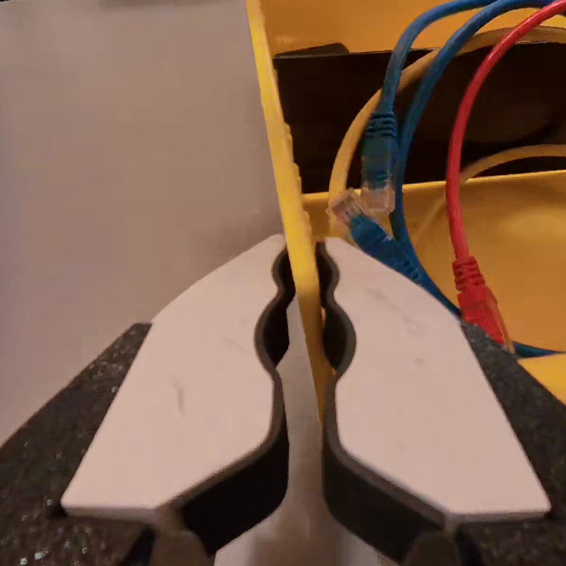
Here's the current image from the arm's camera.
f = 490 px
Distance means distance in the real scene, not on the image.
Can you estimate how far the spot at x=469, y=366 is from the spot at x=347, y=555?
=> About 107 millimeters, straight-line.
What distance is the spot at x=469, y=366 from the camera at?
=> Depth: 83 millimeters.
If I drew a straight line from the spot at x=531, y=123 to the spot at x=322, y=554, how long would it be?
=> Approximately 216 millimeters.
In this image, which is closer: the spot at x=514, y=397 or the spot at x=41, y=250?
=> That's the spot at x=514, y=397.
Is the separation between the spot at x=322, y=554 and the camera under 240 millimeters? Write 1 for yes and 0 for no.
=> 1
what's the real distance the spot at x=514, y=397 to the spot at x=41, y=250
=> Just about 236 millimeters.
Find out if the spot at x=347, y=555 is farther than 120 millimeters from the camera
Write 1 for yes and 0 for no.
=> 1
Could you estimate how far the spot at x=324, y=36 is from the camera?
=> Depth: 326 millimeters.
